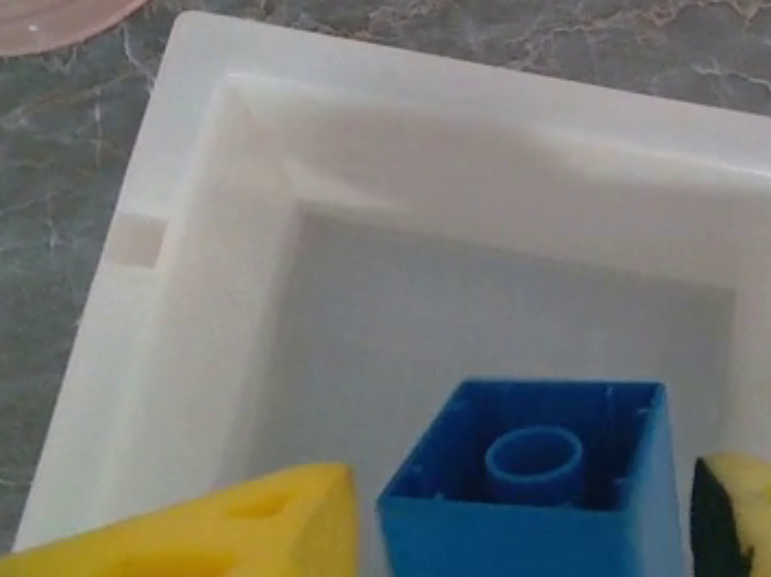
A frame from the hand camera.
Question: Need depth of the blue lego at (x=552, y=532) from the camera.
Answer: around 7.9cm

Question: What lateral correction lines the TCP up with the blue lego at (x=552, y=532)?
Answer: 0.3cm to the right

